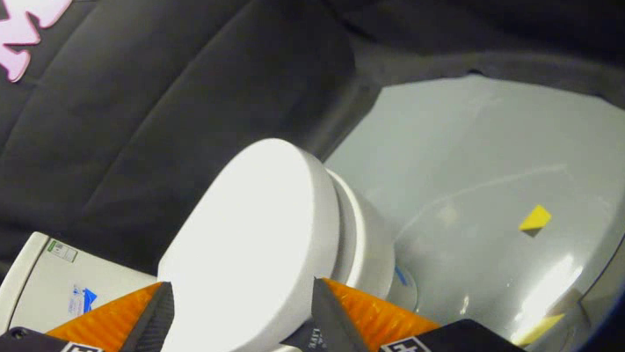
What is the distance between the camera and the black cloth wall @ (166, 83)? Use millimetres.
approximately 673 millimetres
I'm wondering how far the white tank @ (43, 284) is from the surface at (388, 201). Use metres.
approximately 0.76 metres
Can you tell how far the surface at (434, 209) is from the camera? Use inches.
approximately 24 inches
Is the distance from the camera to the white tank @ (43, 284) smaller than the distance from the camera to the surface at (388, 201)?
yep
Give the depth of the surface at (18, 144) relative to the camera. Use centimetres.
approximately 52 centimetres
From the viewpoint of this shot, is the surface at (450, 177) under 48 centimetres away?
nope
